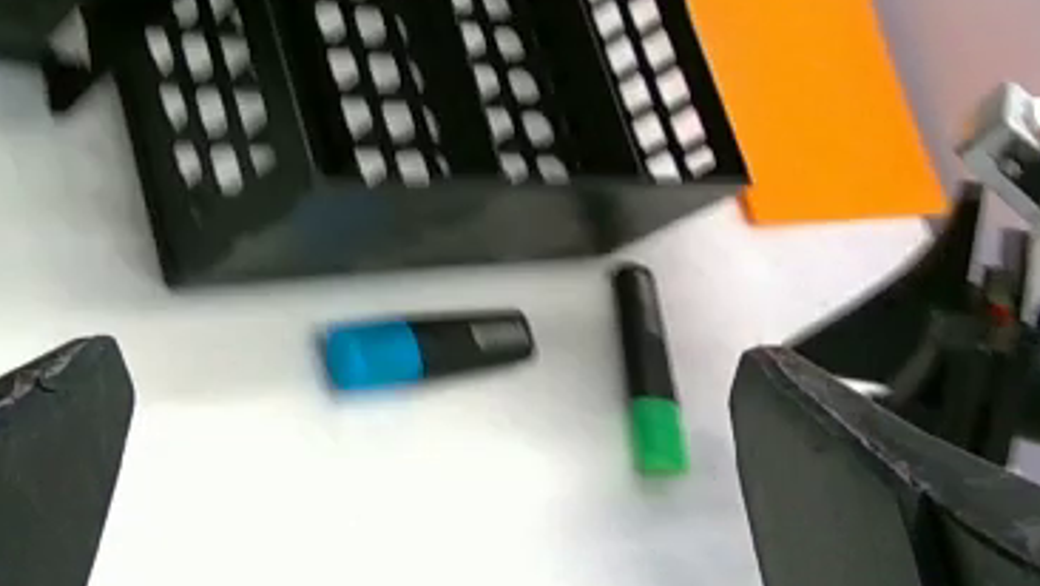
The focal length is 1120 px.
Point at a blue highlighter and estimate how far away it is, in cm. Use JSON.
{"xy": [424, 354], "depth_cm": 42.3}
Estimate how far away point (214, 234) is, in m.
0.357
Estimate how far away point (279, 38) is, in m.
0.334
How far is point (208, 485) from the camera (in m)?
0.358
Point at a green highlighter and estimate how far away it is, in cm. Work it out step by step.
Position in the image: (646, 376)
Endpoints: (638, 265), (662, 477)
Apparent size = sqrt((662 - 638)^2 + (477 - 265)^2) = 213 px
Actual size: about 10.2 cm
Depth = focal length * actual size / apparent size = 1120 * 10.2 / 213 = 53.6 cm
